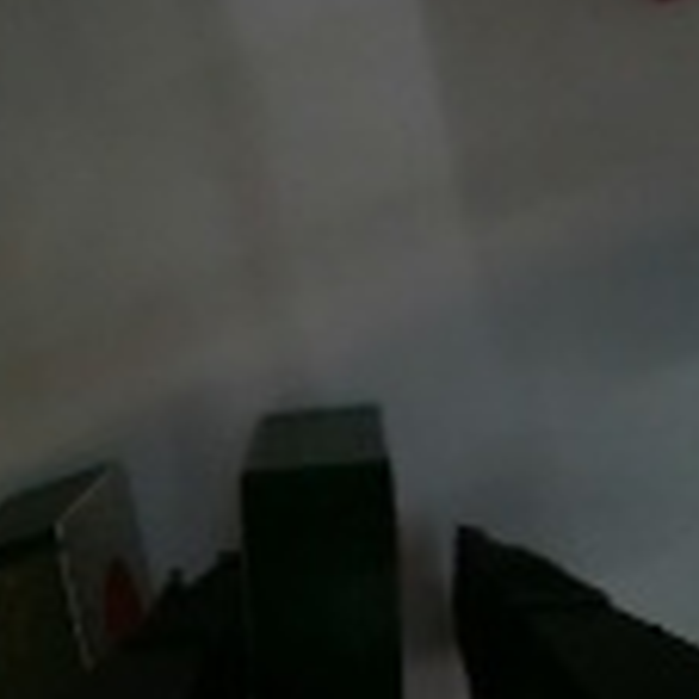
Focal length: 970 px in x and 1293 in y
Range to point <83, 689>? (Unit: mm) About 98 millimeters.
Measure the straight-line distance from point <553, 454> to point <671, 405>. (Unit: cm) About 2.1 centimeters.
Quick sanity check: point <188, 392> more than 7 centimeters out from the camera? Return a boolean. True
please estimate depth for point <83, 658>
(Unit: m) About 0.132 meters.
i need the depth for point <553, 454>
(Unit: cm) About 16.9 centimeters.
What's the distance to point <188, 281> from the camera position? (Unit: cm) About 16.7 centimeters.
